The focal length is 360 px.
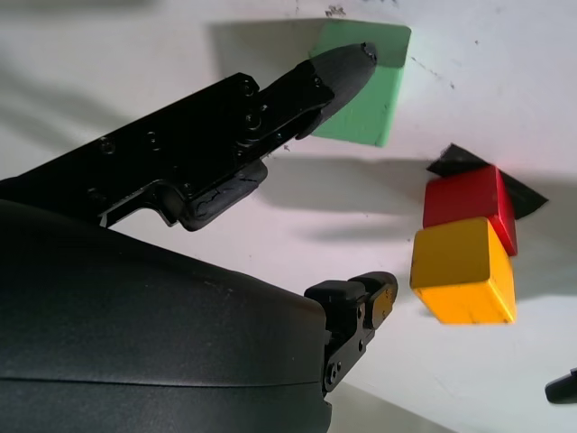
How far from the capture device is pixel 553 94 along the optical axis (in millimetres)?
195

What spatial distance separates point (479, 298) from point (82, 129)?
0.355 metres

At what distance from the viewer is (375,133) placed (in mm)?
193

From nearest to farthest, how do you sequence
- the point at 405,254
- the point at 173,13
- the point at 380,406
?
the point at 173,13
the point at 405,254
the point at 380,406

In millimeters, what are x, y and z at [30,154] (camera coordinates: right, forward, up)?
(-297, 391, 70)

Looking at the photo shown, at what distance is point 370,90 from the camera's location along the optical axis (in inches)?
6.93

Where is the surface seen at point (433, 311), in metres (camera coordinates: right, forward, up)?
(0.087, 0.225, -0.060)

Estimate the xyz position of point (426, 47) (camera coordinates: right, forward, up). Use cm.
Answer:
(7.3, 19.7, 9.5)

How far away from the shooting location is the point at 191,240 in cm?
42.9

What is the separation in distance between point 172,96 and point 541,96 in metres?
0.247

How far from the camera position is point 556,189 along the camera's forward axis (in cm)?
24.0

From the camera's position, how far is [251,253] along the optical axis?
41.3 cm

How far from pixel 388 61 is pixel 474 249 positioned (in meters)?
0.115

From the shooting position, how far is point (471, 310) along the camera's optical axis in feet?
0.693

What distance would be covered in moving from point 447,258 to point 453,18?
0.131 m

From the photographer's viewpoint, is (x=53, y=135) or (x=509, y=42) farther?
(x=53, y=135)

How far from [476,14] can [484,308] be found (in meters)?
0.160

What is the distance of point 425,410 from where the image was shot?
25.74 inches

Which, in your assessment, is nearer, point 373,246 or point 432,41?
point 432,41

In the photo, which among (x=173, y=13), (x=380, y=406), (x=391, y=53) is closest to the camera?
(x=391, y=53)

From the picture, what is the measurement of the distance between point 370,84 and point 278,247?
0.800 ft

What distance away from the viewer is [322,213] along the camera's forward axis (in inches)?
12.92
